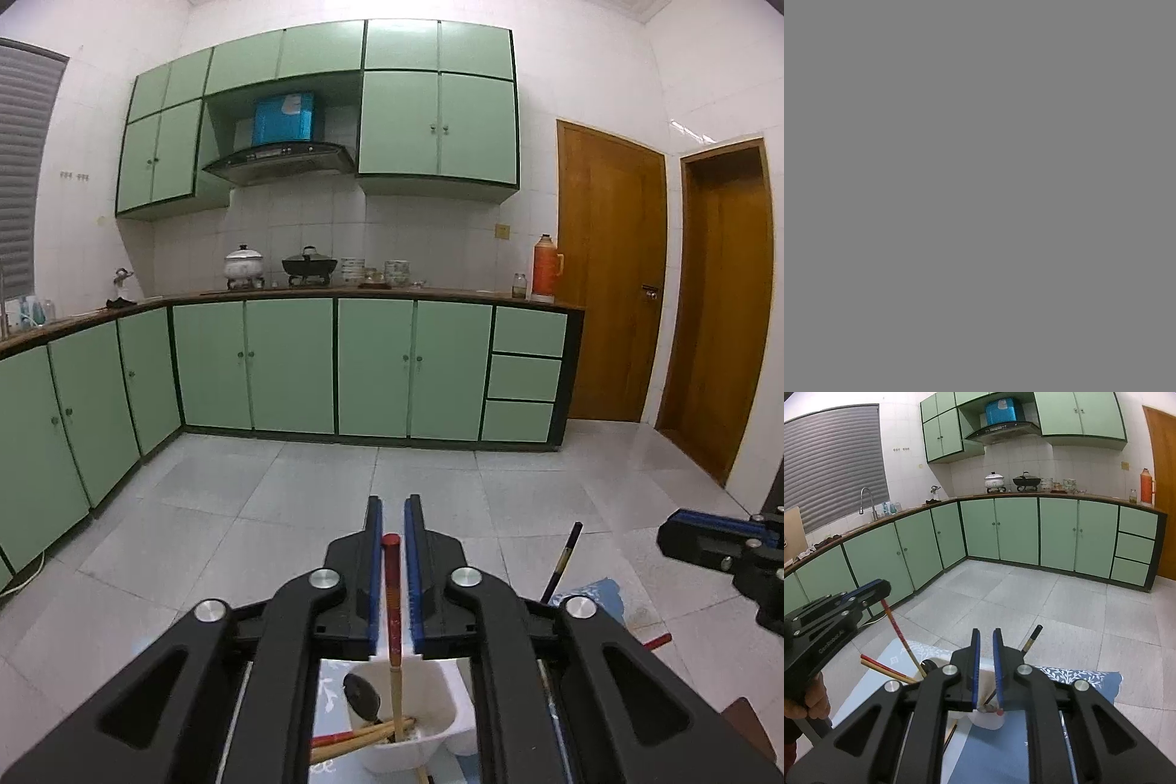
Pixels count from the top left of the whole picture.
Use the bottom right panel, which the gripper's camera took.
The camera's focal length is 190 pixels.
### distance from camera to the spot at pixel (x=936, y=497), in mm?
From the lens, the spot at pixel (x=936, y=497) is about 2219 millimetres away.

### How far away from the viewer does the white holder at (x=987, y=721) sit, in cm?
The white holder at (x=987, y=721) lies at roughly 23.5 centimetres from the camera.

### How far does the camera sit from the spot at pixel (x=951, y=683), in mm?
Seen from the camera, the spot at pixel (x=951, y=683) lies at a depth of 70 millimetres.

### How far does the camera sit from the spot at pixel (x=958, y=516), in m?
The spot at pixel (x=958, y=516) has a depth from the camera of 2.021 metres.

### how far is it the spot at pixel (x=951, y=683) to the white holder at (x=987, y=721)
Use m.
The distance of the spot at pixel (x=951, y=683) from the white holder at (x=987, y=721) is about 0.237 metres.

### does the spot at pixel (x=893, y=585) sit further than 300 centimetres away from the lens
No.

